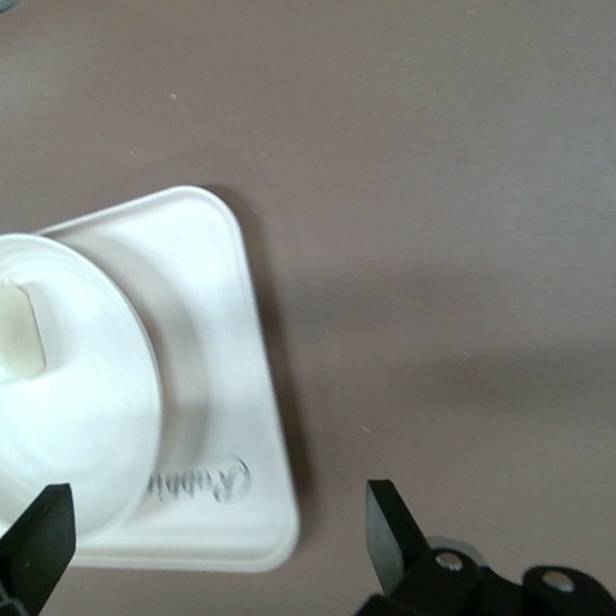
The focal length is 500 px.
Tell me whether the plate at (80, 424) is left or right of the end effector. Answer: Left.
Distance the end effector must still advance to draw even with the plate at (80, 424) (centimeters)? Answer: 15.5 centimeters.
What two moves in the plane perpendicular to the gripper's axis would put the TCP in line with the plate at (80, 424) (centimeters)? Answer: 10.0 centimeters to the left, then 3.2 centimeters down.
